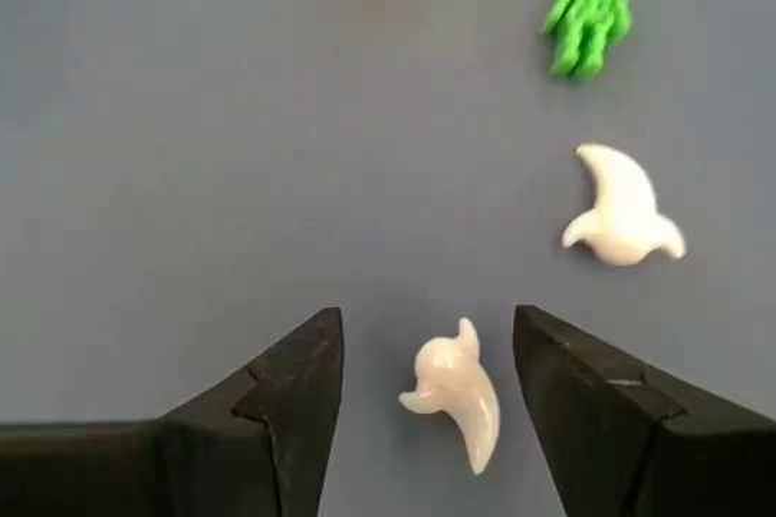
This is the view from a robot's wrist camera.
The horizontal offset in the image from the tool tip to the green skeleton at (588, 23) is 0.04 metres to the right.
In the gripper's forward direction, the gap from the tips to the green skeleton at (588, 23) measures 0.03 metres.
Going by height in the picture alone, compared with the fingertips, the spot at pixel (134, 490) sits lower.
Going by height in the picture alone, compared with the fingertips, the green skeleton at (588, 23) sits higher.
